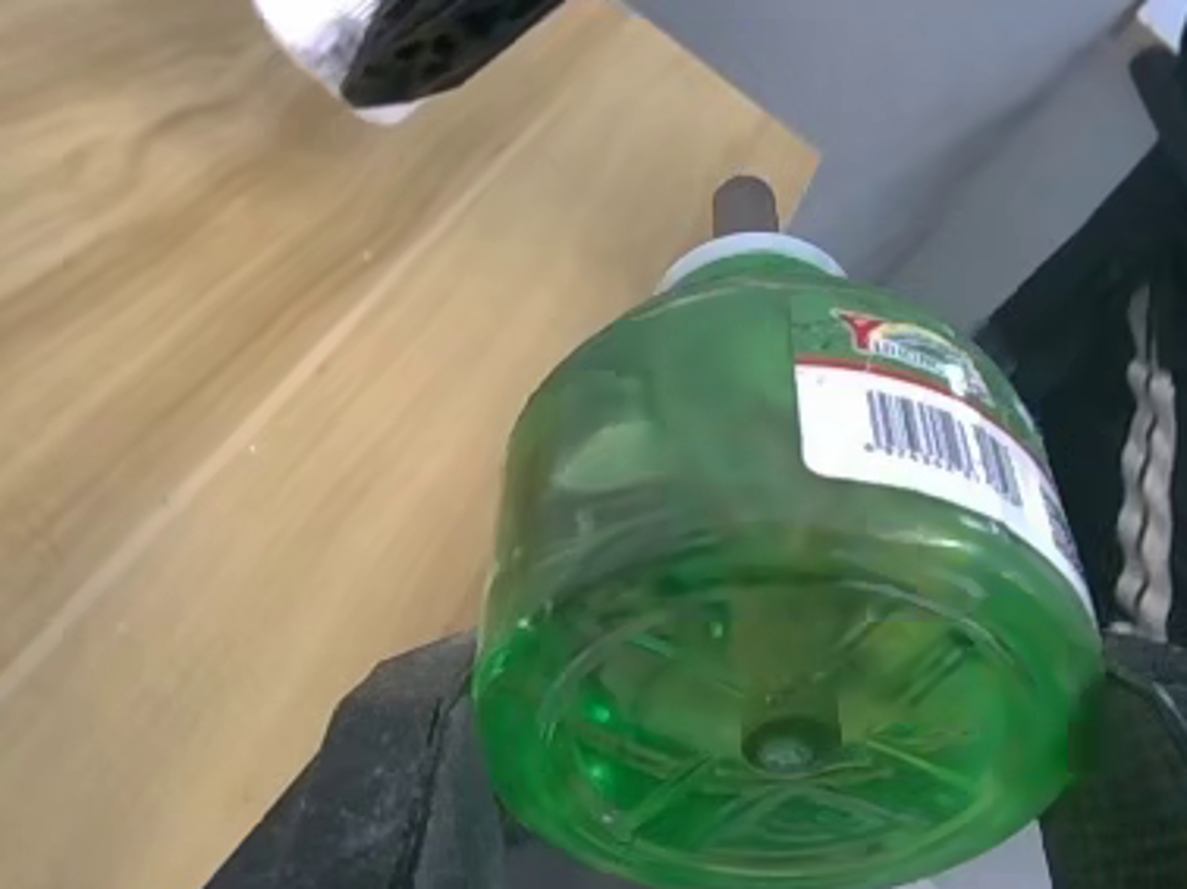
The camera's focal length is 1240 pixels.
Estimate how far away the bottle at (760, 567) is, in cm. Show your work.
Real span ≈ 4.1 cm
Endpoints: (499, 528), (1092, 618)
Span in the image = √((1092 − 499)² + (618 − 528)²) = 600 px
Depth = focal length × real span / span in the image = 1240 × 4.1 / 600 = 8.5 cm
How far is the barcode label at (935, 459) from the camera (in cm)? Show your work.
Real span ≈ 2.0 cm
Endpoints: (798, 392), (1063, 522)
Span in the image = √((1063 − 798)² + (522 − 392)²) = 295 px
Depth = focal length × real span / span in the image = 1240 × 2.0 / 295 = 8.4 cm
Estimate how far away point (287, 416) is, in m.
0.320
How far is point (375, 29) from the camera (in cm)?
30.5
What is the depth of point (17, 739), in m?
0.240
